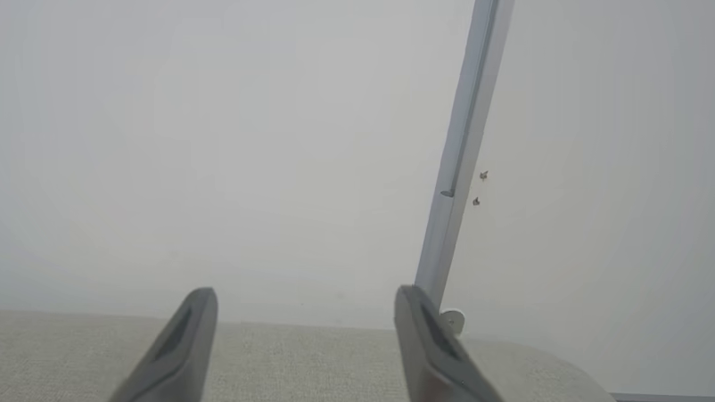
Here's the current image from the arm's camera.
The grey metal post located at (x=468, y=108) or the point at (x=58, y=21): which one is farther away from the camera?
The grey metal post located at (x=468, y=108) is farther.
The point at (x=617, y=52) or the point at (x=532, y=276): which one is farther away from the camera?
The point at (x=532, y=276) is farther.
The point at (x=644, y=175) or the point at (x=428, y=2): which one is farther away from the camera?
The point at (x=644, y=175) is farther.
